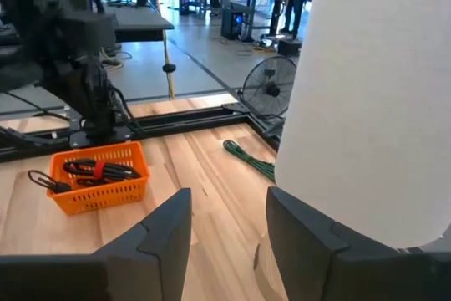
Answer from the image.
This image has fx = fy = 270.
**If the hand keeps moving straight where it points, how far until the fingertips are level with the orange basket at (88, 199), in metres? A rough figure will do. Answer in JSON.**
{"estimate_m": 0.27}

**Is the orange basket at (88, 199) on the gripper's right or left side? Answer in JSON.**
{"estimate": "left"}

